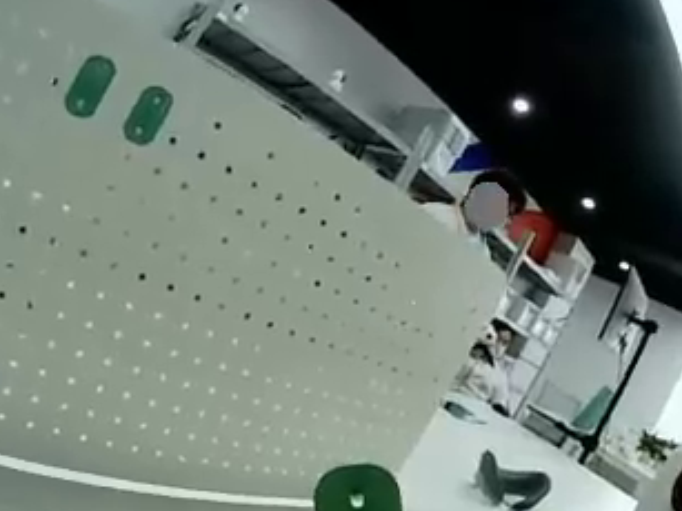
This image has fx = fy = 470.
Okay, the white pegboard at pixel (123, 305) versus point (654, 367): which one's closer to the camera?
=> The white pegboard at pixel (123, 305) is closest.
For this image, determine the depth of point (520, 321).
=> I'd say 402.0 cm.
Say whether point (349, 367) sits closer to the lens than point (609, 25) does.
=> yes
hey which is further back, point (236, 354) or point (412, 272)
=> Point (412, 272).
Would point (407, 321) be more than 40 cm from the camera in this shot?
=> yes
What distance separates the white pegboard at pixel (123, 305) from point (407, 321)?
=> roughly 30.5 cm
How long would a straight line from point (412, 272) to point (349, 367) be?
=> Looks like 12.2 cm.
